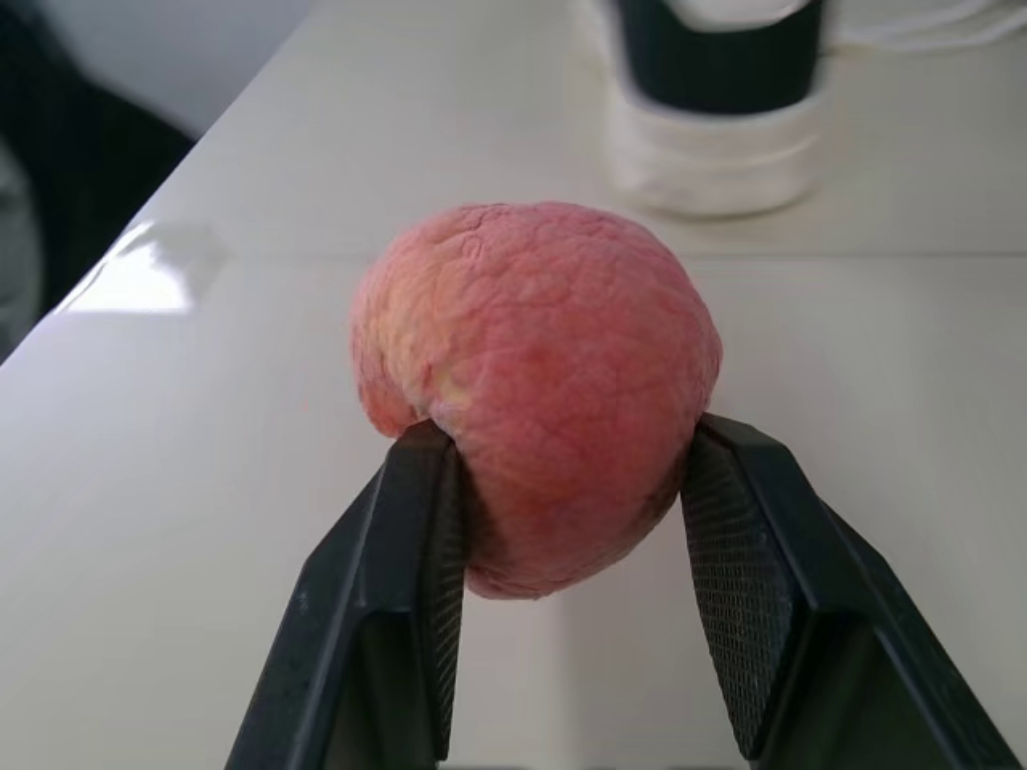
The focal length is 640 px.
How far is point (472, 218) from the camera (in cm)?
9.3
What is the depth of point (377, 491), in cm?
7.1
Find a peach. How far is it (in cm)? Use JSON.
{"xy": [538, 387], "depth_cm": 7.8}
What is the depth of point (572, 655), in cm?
12.1
